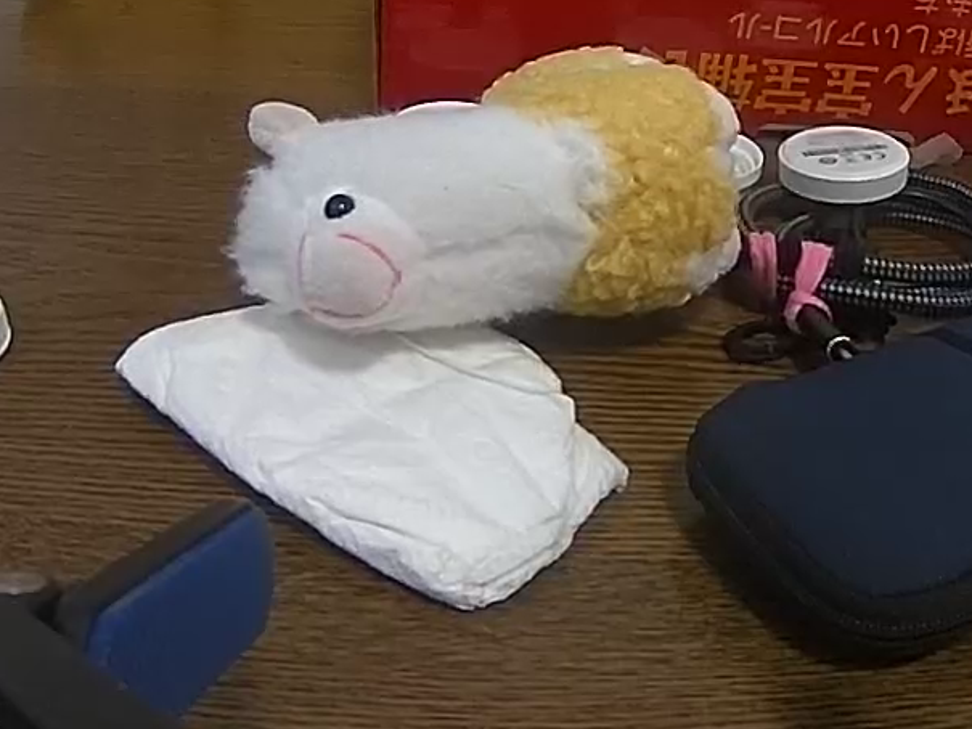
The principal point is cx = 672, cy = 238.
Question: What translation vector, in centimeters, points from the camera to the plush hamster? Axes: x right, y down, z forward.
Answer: (-3.6, -0.2, 25.8)

